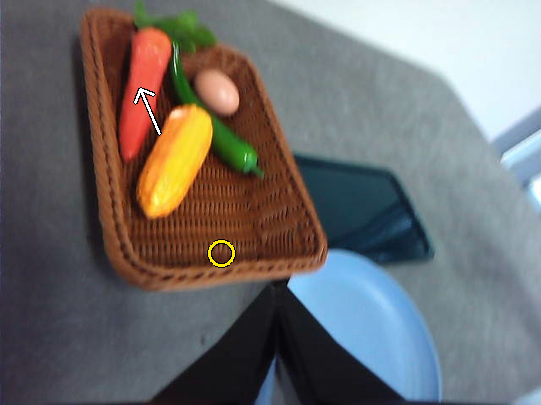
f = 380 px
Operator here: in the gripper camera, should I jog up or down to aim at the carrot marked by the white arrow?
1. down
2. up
2. up
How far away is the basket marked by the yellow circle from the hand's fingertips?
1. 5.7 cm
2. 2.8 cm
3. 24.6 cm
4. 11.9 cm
3. 24.6 cm
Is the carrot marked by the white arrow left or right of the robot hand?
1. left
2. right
1. left
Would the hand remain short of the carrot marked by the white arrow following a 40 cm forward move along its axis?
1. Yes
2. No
2. No
